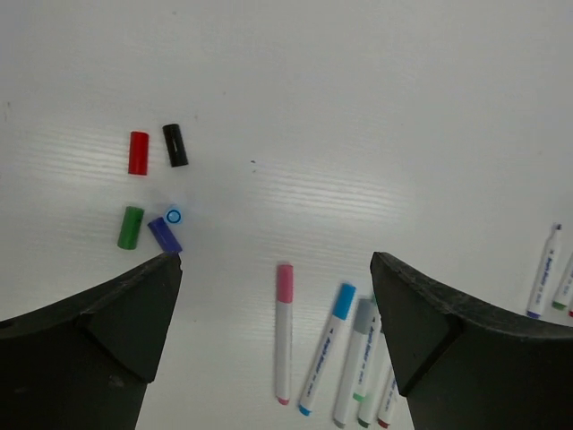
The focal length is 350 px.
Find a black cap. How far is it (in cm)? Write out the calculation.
Location: (172, 132)
Opposite edges: (170, 125), (180, 166)
Span in pixels = sqrt((180 - 170)^2 + (166 - 125)^2) = 42 px
True span: about 3.0 cm
Depth = focal length * true span / span in pixels = 350 * 3.0 / 42 = 25.0 cm
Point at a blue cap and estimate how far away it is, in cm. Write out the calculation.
Location: (346, 290)
Opposite edges: (338, 317), (349, 284)
Span in pixels = sqrt((349 - 338)^2 + (317 - 284)^2) = 35 px
True span: about 3.1 cm
Depth = focal length * true span / span in pixels = 350 * 3.1 / 35 = 31.0 cm
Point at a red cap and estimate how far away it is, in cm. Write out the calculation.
Location: (140, 139)
Opposite edges: (137, 173), (140, 131)
Span in pixels = sqrt((140 - 137)^2 + (173 - 131)^2) = 42 px
True span: about 2.9 cm
Depth = focal length * true span / span in pixels = 350 * 2.9 / 42 = 24.2 cm
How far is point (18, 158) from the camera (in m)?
0.227
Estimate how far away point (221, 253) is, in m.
0.278
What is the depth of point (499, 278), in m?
0.378
